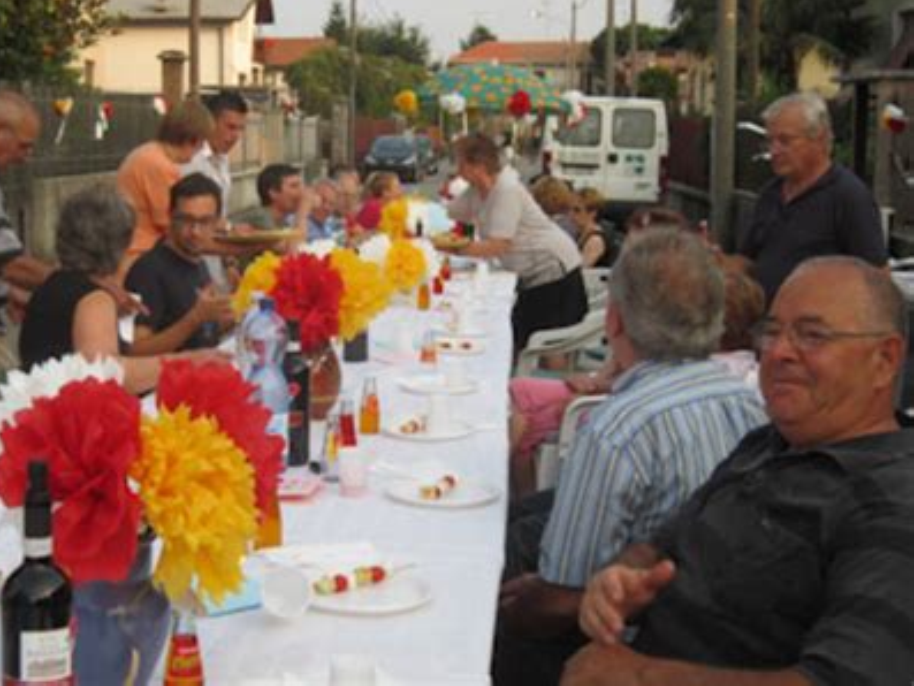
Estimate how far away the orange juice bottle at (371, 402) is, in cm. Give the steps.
Edges: (370, 377), (369, 434)
Real span: about 17.6 cm
Apparent span = sqrt((370 - 369)^2 + (434 - 377)^2) = 57 px
Focal length: about 1500 px
Distance = focal length * real span / apparent span = 1500 * 17.6 / 57 = 463.2 cm
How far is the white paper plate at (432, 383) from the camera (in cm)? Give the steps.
Edges: (397, 383), (475, 385)
Real span: about 28.4 cm
Apparent span = sqrt((475 - 397)^2 + (385 - 383)^2) = 78 px
Distance = focal length * real span / apparent span = 1500 * 28.4 / 78 = 546.2 cm
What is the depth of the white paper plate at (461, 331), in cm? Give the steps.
Edges: (436, 332), (486, 332)
Real span: about 23.9 cm
Apparent span = 486 - 436 = 50 px
Distance = focal length * real span / apparent span = 1500 * 23.9 / 50 = 717.0 cm
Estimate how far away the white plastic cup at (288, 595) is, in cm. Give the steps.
Edges: (285, 565), (285, 620)
Real span: about 10.4 cm
Apparent span = 620 - 565 = 55 px
Distance = focal length * real span / apparent span = 1500 * 10.4 / 55 = 283.6 cm
